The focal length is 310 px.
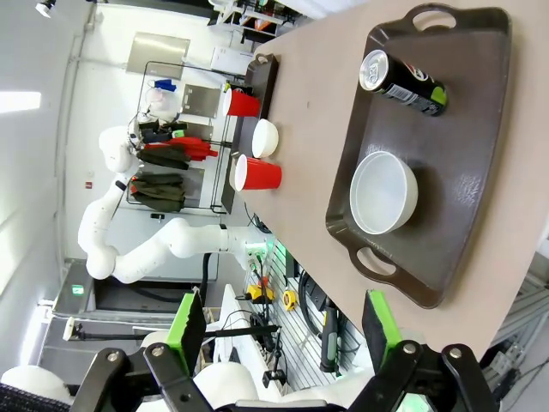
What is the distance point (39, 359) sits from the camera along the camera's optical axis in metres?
2.514

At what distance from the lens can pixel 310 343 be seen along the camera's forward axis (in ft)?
2.897

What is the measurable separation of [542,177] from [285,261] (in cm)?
91.1

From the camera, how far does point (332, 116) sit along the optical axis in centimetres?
62.0

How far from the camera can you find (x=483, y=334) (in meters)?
0.280

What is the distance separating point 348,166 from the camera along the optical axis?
537 mm

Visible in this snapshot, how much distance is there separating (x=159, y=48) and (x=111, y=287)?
4.109m

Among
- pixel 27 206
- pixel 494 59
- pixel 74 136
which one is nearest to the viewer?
pixel 494 59

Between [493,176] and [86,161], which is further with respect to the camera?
[86,161]

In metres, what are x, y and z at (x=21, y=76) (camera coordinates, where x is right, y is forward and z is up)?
(-2.419, 2.038, 1.292)

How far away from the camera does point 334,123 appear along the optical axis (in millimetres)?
614

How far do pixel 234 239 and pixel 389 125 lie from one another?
83.9 centimetres

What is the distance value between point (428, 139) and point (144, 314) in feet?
16.223

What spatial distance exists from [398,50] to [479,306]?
1.329 ft

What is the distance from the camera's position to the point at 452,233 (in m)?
0.344

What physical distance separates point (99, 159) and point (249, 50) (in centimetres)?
276.3

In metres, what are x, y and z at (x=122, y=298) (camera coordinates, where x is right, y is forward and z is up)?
(-2.738, 4.956, -1.540)

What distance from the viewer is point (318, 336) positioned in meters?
0.846

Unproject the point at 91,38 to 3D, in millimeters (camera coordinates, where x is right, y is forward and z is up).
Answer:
(-2602, 3357, 2462)

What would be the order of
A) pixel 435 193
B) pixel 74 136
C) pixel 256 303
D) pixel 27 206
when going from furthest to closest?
pixel 74 136 > pixel 27 206 > pixel 256 303 > pixel 435 193

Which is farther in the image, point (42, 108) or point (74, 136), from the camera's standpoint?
point (74, 136)

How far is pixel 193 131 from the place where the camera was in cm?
446.7

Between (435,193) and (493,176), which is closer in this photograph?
(493,176)
